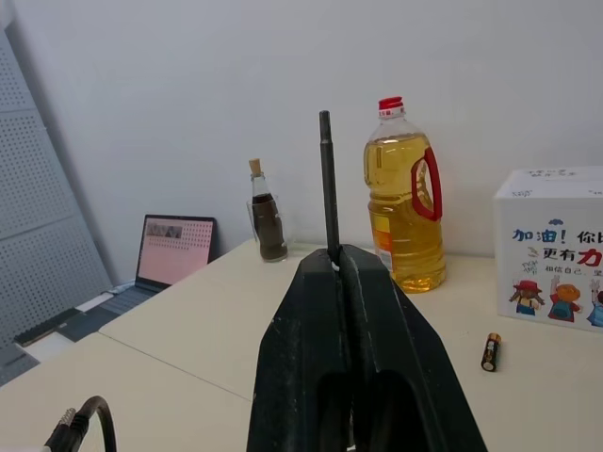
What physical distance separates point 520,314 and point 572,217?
133 millimetres

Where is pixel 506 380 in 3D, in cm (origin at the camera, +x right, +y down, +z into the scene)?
(20.3, 15.0, 35.7)

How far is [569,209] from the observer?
1.214 feet

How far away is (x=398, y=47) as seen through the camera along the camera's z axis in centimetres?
55.5

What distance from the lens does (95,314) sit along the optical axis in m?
1.05

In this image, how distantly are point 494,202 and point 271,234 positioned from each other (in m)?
0.42

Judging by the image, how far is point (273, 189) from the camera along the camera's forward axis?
80.8 cm

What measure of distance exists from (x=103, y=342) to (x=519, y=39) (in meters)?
0.75

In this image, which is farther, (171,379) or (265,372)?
(171,379)

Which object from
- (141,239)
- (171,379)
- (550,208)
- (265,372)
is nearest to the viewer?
(265,372)

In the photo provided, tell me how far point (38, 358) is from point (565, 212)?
108.6 cm

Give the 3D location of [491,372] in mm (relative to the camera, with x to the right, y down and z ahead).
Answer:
(195, 147, 371)

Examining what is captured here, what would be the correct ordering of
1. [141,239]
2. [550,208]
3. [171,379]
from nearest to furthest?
[550,208] → [171,379] → [141,239]

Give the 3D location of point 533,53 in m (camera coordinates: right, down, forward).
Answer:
(0.302, -0.222, 0.471)

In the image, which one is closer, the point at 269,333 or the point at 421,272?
the point at 269,333

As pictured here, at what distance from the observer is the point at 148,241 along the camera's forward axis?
115.4 cm

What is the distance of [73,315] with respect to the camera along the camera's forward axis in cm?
107.4

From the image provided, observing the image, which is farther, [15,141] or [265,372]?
[15,141]

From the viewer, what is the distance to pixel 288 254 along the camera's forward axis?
0.78m

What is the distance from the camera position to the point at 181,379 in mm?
466

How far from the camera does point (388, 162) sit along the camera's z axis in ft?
1.59

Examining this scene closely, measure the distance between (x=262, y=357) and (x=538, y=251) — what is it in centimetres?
43.0

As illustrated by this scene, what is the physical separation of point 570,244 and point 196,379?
1.475 ft
